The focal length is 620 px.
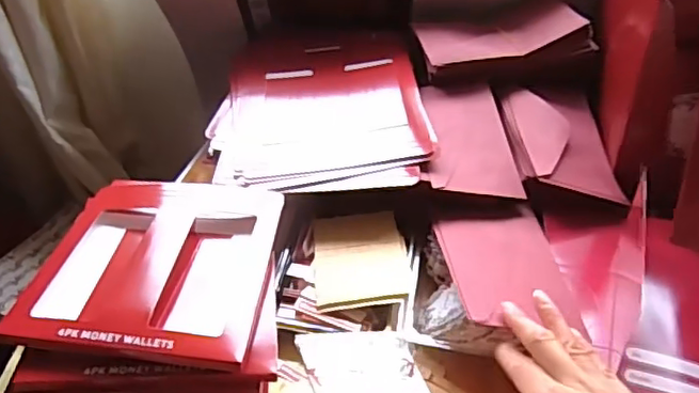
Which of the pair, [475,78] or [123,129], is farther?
[123,129]

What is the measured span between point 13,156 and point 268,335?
90.7 centimetres

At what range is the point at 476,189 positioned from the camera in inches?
23.80

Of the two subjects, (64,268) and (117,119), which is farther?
(117,119)

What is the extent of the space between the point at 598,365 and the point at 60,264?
0.426 m

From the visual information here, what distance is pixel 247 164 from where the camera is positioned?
64.5 centimetres

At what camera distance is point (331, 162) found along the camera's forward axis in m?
0.646

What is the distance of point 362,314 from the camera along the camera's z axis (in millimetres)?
544

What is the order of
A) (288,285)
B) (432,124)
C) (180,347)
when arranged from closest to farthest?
1. (180,347)
2. (288,285)
3. (432,124)

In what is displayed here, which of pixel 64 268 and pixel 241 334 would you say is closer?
pixel 241 334

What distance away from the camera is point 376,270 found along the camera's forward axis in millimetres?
568

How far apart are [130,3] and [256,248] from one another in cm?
56.5

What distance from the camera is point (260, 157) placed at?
654 mm

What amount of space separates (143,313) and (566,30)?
549 millimetres

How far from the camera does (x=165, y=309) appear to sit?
1.579 feet

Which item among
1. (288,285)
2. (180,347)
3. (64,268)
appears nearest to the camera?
(180,347)

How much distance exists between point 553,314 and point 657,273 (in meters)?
0.176

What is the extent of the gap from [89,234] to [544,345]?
397 millimetres

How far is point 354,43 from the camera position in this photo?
0.794m

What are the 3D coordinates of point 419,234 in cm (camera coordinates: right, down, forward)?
(6.6, 3.6, 61.3)

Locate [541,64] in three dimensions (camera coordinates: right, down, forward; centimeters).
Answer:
(22.1, -15.4, 73.9)

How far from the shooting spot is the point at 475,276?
1.709 feet

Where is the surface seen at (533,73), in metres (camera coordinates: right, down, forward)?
(0.211, -0.144, 0.737)
